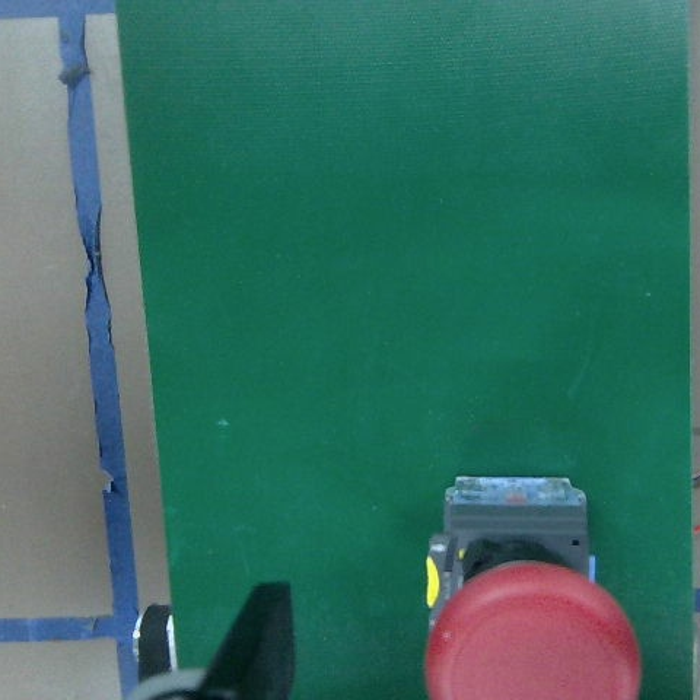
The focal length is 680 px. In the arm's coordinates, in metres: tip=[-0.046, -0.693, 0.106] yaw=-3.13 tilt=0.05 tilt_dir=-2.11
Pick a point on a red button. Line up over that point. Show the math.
Red button: pixel (530, 630)
Where the gripper would land: (493, 594)
Offset right in the image ~ 0.005 m
Offset up in the image ~ 0.002 m
Image right, in the arm's axes = (cos(yaw), sin(yaw)) = (cos(-3.13), sin(-3.13)) = (-1.000, -0.012)
Image up, in the arm's axes = (-sin(yaw), cos(yaw)) = (0.012, -1.000)
Move = offset right * image right + offset up * image up = 0.005 * (-1.000, -0.012) + 0.002 * (0.012, -1.000) = (-0.005, -0.002) m
Target = tip + move = (-0.046, -0.693) + (-0.005, -0.002) = (-0.051, -0.695) m
Distance to move = sqrt((-0.005)**2 + (-0.002)**2) = 0.005 m
Lined up to begin with (within 0.02 m)? 0.005 < 0.02, so yes
